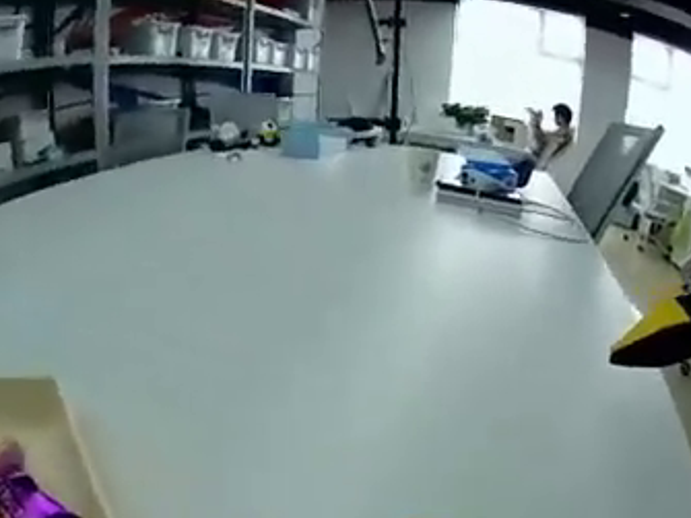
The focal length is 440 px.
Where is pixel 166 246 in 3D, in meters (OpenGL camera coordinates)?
(-0.213, 0.021, -0.492)

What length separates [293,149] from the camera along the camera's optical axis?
1.24 m

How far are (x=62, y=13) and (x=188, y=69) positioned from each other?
1.12 metres

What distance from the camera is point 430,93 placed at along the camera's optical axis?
5.26 meters

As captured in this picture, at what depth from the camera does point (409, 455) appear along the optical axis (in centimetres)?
21.1

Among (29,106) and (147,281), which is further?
(29,106)

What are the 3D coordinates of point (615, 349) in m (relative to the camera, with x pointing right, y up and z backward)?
(0.135, -0.039, -0.184)

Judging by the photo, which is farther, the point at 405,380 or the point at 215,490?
the point at 405,380

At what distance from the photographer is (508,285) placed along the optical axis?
0.44 meters

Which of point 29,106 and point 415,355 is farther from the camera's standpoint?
point 29,106

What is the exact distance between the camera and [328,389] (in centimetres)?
26.2

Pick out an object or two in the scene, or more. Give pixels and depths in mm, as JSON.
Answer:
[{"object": "tray", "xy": [64, 432], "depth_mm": 175}]

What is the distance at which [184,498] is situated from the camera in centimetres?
17.1

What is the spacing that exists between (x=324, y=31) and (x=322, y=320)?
5780 millimetres

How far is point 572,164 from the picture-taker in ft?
15.75

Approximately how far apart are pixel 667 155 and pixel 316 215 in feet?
18.04

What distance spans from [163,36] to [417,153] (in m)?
2.31

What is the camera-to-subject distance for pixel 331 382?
0.27 m
